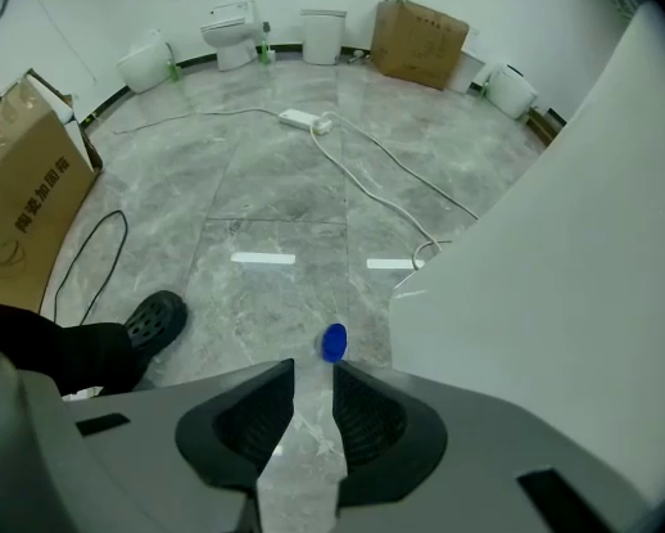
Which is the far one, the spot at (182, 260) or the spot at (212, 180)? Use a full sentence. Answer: Of the pair the spot at (182, 260) and the spot at (212, 180), the one farther out is the spot at (212, 180).
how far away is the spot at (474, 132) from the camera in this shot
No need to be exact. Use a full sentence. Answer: The spot at (474, 132) is at a depth of 939 millimetres.
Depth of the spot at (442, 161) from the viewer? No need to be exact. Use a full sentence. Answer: The distance from the camera to the spot at (442, 161) is 718 millimetres.
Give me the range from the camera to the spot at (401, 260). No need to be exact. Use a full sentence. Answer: In this image, the depth of the spot at (401, 260) is roughly 501 millimetres.
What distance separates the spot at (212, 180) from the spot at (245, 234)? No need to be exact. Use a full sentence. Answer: The direct distance between the spot at (212, 180) and the spot at (245, 234) works out to 270 millimetres.
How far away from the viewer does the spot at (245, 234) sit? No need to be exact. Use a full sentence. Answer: From where the picture was taken, the spot at (245, 234) is about 477 millimetres away.
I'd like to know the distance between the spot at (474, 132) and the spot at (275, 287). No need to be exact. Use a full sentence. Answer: The distance from the spot at (474, 132) to the spot at (275, 287) is 1449 millimetres.
